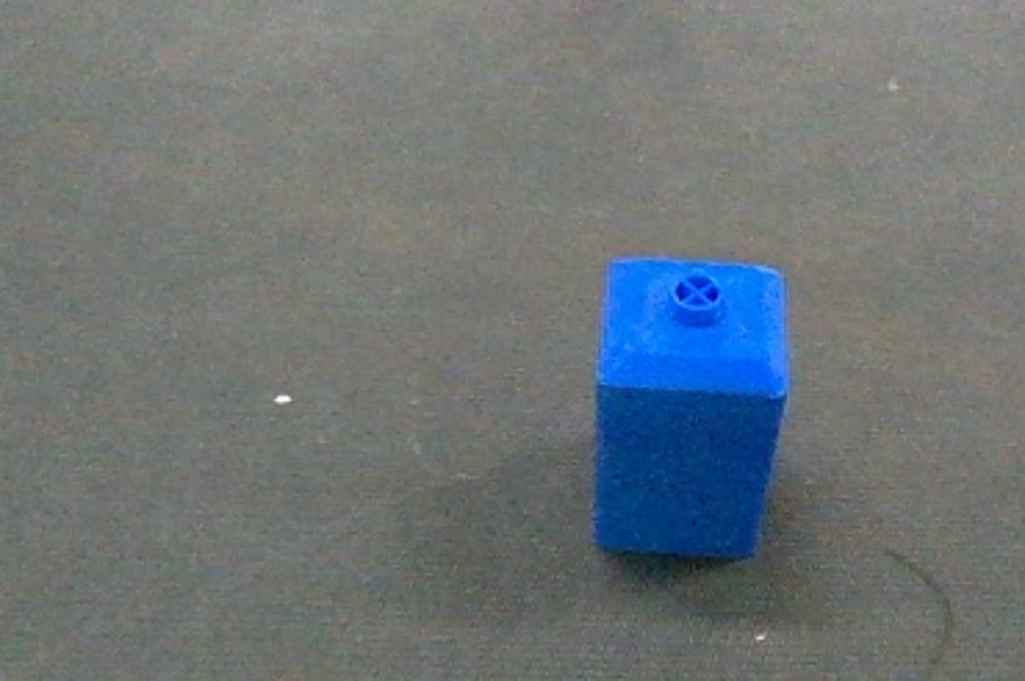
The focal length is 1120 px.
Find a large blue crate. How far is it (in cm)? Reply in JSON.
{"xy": [691, 369], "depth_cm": 25.7}
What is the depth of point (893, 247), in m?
0.41
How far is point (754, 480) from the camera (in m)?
0.28
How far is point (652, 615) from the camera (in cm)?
29.5
